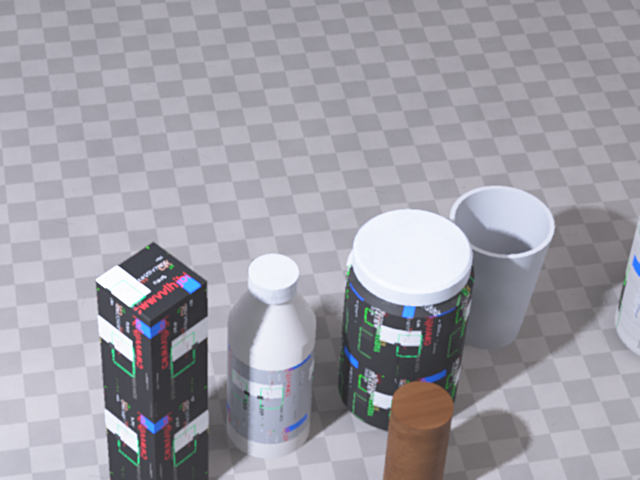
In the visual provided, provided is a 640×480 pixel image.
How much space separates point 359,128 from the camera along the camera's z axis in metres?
1.328

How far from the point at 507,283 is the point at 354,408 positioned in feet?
0.431

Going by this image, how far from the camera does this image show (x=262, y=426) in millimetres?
1063

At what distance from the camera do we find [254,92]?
135.5cm

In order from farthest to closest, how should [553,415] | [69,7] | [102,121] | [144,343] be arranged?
[69,7], [102,121], [553,415], [144,343]

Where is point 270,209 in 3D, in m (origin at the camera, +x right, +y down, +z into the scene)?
(-0.037, -0.023, 1.256)

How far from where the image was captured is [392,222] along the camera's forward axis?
1.053 m

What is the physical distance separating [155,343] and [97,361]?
0.725 ft

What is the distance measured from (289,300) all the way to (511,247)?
0.216 m

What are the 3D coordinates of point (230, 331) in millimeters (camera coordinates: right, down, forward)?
(-55, 56, 1027)

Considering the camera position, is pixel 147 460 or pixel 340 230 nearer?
pixel 147 460

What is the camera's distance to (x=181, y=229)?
1.236 meters

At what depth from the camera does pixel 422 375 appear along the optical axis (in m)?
1.062

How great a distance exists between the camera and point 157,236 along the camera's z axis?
123.0cm

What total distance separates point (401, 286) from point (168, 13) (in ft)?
1.648

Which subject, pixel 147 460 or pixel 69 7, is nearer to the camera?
pixel 147 460

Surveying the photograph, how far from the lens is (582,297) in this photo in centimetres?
120.4
